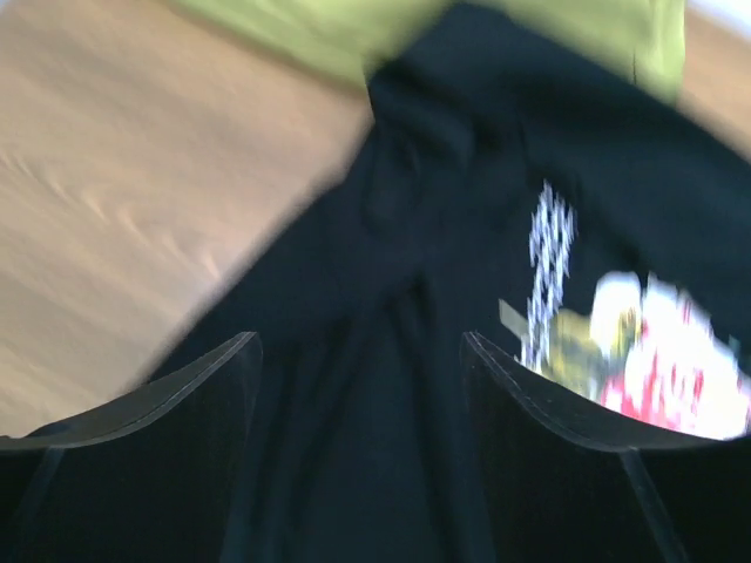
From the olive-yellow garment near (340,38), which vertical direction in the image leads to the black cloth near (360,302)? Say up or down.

down

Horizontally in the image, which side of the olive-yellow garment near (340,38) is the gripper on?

right

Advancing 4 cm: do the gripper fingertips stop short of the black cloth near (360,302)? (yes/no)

yes

